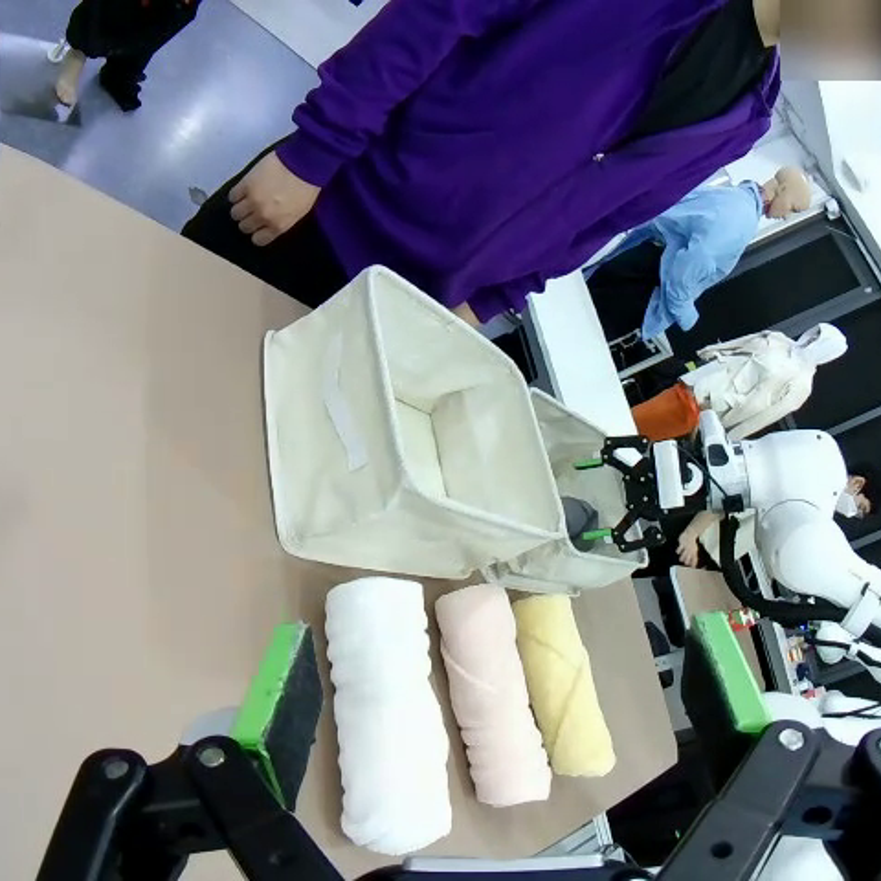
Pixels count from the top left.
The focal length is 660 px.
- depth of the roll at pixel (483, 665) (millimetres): 600
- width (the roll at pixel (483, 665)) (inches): 2.8
